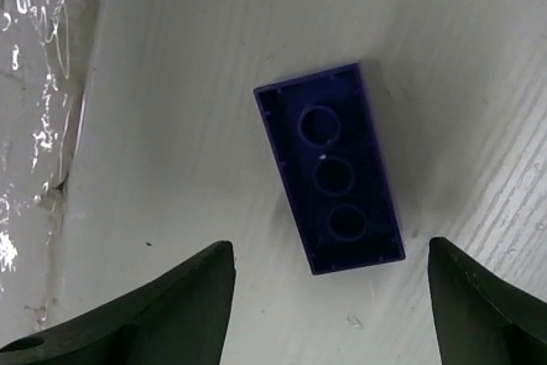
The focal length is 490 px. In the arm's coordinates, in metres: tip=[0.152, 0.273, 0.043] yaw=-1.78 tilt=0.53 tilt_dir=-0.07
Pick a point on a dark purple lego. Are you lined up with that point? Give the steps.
Dark purple lego: pixel (316, 115)
Spot straight below the gripper: (334, 235)
Offset right in the image ≈ -0.004 m
Offset up in the image ≈ 0.039 m
Image right, in the arm's axes = (cos(yaw), sin(yaw)) = (cos(-1.78), sin(-1.78)) = (-0.208, -0.978)
Image up, in the arm's axes = (-sin(yaw), cos(yaw)) = (0.978, -0.208)
Move = offset right × image right + offset up × image up = -0.004 × (-0.208, -0.978) + 0.039 × (0.978, -0.208) = (0.039, -0.004) m
Target = tip + move = (0.152, 0.273) + (0.039, -0.004) = (0.191, 0.269) m
Length of the move = √(0.039² + (-0.004)²) = 0.039 m
Lined up (within 0.02 m)? 0.039 ≥ 0.02, so no
